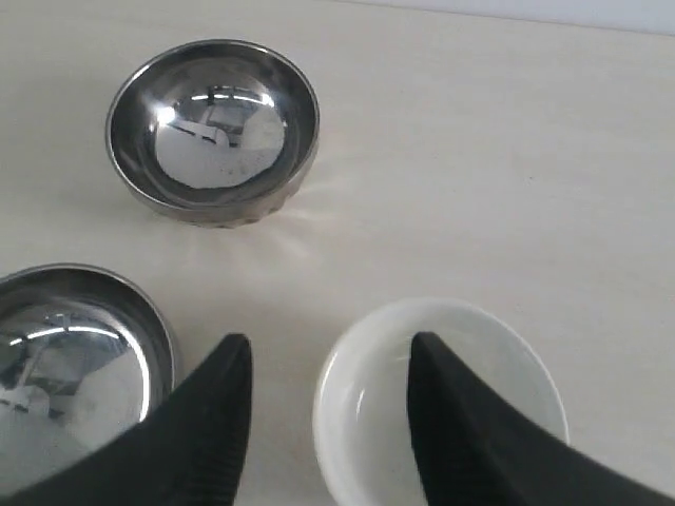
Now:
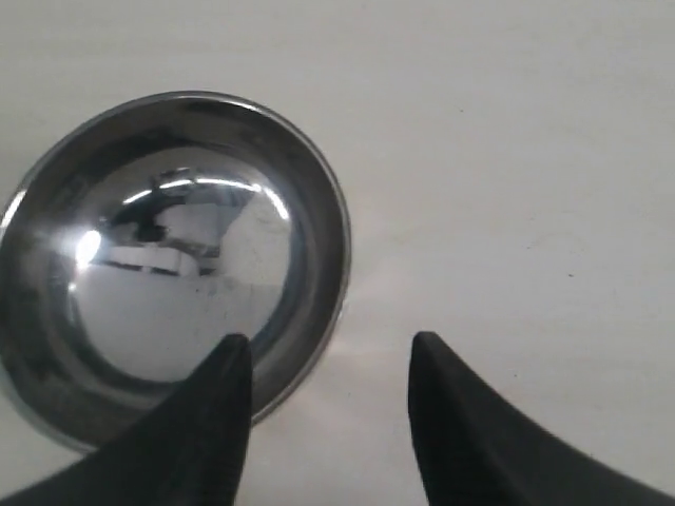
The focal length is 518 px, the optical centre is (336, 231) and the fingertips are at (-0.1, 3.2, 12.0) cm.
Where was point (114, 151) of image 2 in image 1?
[192, 65]
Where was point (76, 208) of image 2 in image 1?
[165, 93]
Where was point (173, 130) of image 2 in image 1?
[225, 62]
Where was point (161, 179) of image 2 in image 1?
[213, 91]
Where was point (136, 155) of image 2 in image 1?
[203, 71]
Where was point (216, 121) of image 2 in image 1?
[250, 61]
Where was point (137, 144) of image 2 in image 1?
[204, 65]
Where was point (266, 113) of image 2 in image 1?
[281, 59]
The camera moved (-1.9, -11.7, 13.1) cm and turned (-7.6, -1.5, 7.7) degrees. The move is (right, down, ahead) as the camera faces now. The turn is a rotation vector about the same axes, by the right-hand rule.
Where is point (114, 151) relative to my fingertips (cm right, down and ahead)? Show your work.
Match in image 1: (192, 65)
Lens distortion: small
Corrected for the turn = (192, 65) rotated by (7.6, 1.5, -7.7) degrees = (173, 9)
Parallax in y = 9 - 151 = -142 px
Pixels from centre = 9 - 231 = -222 px
Depth = (focal length * move down - pixels from centre * move ahead) / parallax = (518 * (-11.7) - (-222) * 13.1) / (-142) = (-6060.6 - (-2908.2)) / (-142) = -3152.4 / (-142) = 22.2 cm
Right of the camera = (x - centre x) * depth / focal length = (114 - 336) * 22.2 / 518 = -9.5 cm
Down from the camera = (y - centre y) * depth / focal length = (151 - 231) * 22.2 / 518 = -3.4 cm
From the fingertips = (right, down, depth) - fingertips = (-9.5, -3.4, 22.2) - (-0.1, 3.2, 12.0) = (-9.4, -6.6, 10.2) cm
Is that point where the fingertips would close? no
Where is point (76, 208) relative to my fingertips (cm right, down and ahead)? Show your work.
Match in image 1: (165, 93)
Lens distortion: small
Corrected for the turn = (165, 93) rotated by (7.6, 1.5, -7.7) degrees = (151, 43)
Parallax in y = 43 - 208 = -165 px
Pixels from centre = 43 - 231 = -188 px
Depth = (focal length * move down - pixels from centre * move ahead) / parallax = (518 * (-11.7) - (-188) * 13.1) / (-165) = (-6060.6 - (-2462.8)) / (-165) = -3597.8 / (-165) = 21.8 cm
Right of the camera = (x - centre x) * depth / focal length = (76 - 336) * 21.8 / 518 = -10.9 cm
Down from the camera = (y - centre y) * depth / focal length = (208 - 231) * 21.8 / 518 = -1.0 cm
From the fingertips = (right, down, depth) - fingertips = (-10.9, -1.0, 21.8) - (-0.1, 3.2, 12.0) = (-10.8, -4.2, 9.8) cm
Is that point where the fingertips would close? no
